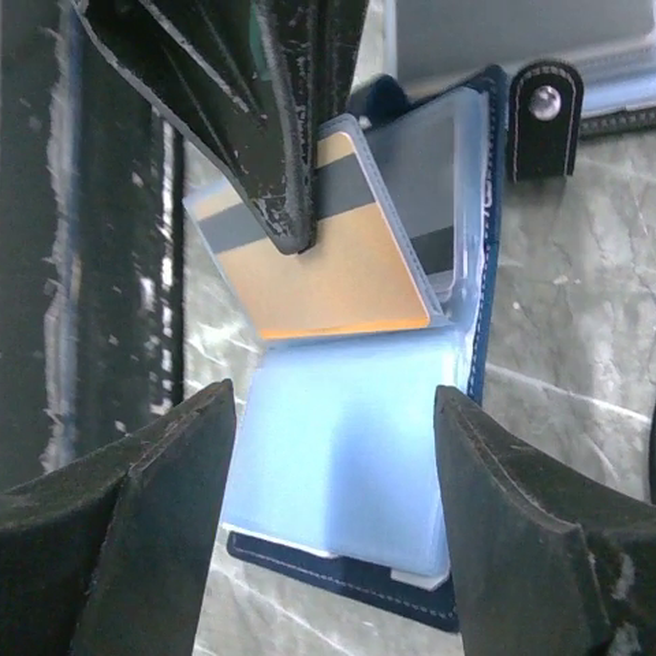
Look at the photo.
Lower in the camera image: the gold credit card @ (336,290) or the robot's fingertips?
the robot's fingertips
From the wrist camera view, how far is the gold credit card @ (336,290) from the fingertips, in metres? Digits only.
0.035
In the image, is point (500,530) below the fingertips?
yes
